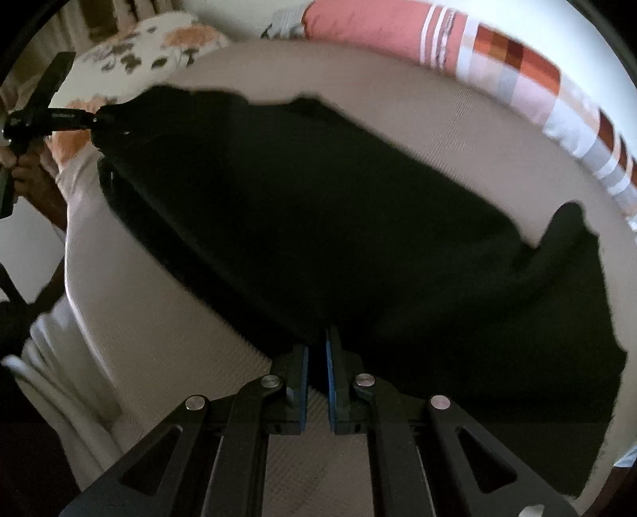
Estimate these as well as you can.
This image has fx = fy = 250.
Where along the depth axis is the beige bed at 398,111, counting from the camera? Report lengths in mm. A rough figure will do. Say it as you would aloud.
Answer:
two hundred sixty-three millimetres
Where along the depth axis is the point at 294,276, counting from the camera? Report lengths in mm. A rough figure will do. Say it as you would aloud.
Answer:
one hundred forty-two millimetres
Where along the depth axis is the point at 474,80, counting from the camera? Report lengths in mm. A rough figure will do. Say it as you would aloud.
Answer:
two hundred ninety-three millimetres
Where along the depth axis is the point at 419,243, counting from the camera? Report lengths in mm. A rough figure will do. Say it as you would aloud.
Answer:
one hundred fifty-one millimetres
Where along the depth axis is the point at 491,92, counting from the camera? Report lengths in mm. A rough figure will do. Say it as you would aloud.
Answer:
two hundred ninety-two millimetres
